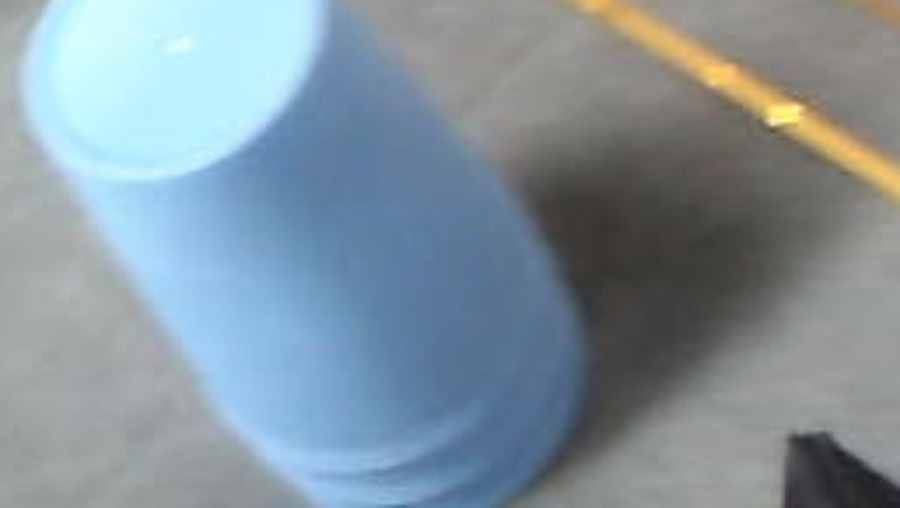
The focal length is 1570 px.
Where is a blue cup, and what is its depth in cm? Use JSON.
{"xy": [362, 296], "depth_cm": 30.3}
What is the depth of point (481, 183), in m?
0.333
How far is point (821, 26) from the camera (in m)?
0.406
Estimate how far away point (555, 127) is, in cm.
41.5
